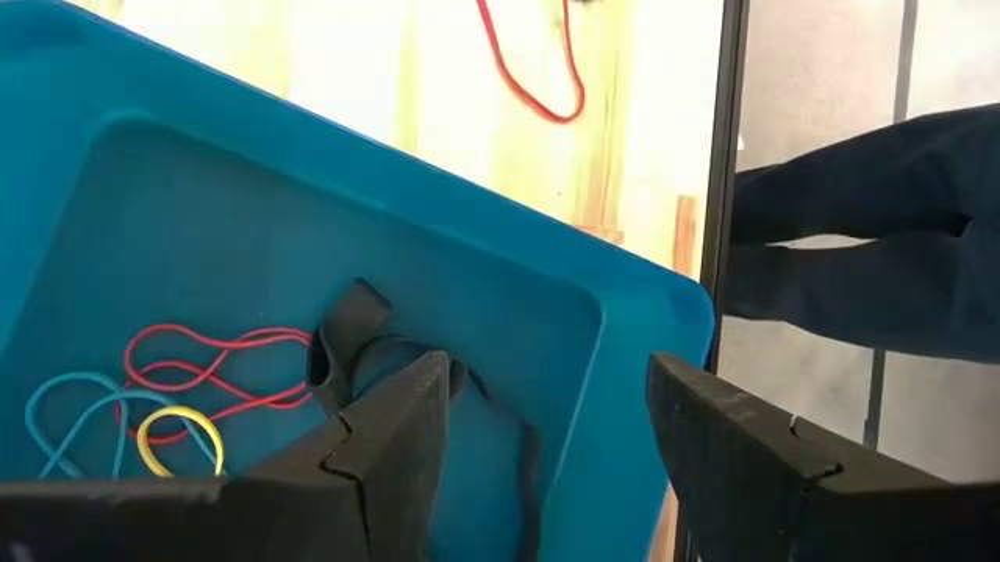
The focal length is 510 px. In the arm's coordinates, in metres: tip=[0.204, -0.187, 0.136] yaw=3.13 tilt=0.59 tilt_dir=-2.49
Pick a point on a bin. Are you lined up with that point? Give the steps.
Bin: at (516, 297)
Spot straight below the gripper: (393, 328)
Gap right in the picture: about 0.062 m
Gap up in the picture: about 0.013 m
Picture right, in the arm's axes = (cos(yaw), sin(yaw)) = (cos(3.13), sin(3.13)) = (-1.000, 0.012)
Picture up, in the arm's axes = (-sin(yaw), cos(yaw)) = (-0.012, -1.000)
Move = gap right * picture right + gap up * picture up = 0.062 * (-1.000, 0.012) + 0.013 * (-0.012, -1.000) = (-0.062, -0.012) m
Goal = tip + move = (0.204, -0.187) + (-0.062, -0.012) = (0.142, -0.199) m
Distance to move = sqrt((-0.062)^2 + (-0.012)^2) = 0.063 m
Lined up (within 0.02 m)? 0.063 >= 0.02, so no
